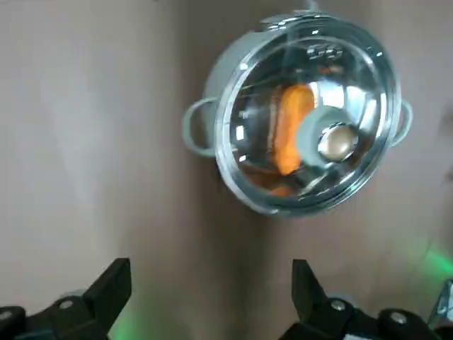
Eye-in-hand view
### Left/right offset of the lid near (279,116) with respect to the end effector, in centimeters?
It's 7.9cm to the right.

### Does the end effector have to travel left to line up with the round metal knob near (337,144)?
no

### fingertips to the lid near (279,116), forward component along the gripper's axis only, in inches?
About 10.3in along the axis.

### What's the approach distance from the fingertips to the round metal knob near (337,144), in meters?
Around 0.149m to go.

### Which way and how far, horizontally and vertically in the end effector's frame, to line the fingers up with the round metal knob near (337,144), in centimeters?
Move the gripper 12.3cm to the right and 6.4cm up.

